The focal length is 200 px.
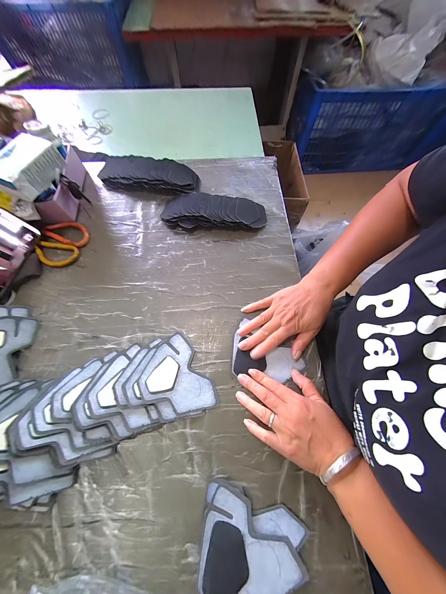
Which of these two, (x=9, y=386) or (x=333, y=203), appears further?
(x=333, y=203)

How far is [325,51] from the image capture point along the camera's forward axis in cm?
111.7

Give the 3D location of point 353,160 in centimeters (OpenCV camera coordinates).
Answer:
(112.1, -116.9, 173.1)

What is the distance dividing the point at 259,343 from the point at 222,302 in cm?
10.1

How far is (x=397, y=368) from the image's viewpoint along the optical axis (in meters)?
0.189

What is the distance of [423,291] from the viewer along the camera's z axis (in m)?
0.182

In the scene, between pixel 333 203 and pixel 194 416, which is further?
pixel 333 203

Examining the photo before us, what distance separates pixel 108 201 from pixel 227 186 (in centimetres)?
27.3

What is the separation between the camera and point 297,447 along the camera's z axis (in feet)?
0.828

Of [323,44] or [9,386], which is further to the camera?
[323,44]

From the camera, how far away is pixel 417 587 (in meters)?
0.177

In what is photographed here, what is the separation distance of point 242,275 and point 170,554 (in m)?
0.406

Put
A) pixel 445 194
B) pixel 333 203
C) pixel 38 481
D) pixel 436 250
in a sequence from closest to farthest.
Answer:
pixel 436 250 → pixel 445 194 → pixel 38 481 → pixel 333 203

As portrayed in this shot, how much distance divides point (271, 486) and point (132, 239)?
47.9 cm

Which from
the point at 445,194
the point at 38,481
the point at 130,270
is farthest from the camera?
the point at 130,270

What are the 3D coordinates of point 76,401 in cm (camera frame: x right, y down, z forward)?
(-20.6, 14.7, 28.4)

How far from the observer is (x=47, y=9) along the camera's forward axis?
72.7 cm

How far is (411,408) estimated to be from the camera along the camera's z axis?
0.570 feet

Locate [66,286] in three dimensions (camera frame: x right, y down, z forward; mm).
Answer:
(-296, -20, 383)

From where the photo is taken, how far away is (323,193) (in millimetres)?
1612

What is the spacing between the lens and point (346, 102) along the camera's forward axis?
4.557 ft

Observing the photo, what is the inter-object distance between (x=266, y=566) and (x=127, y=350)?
32.6cm

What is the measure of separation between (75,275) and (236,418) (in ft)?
1.279
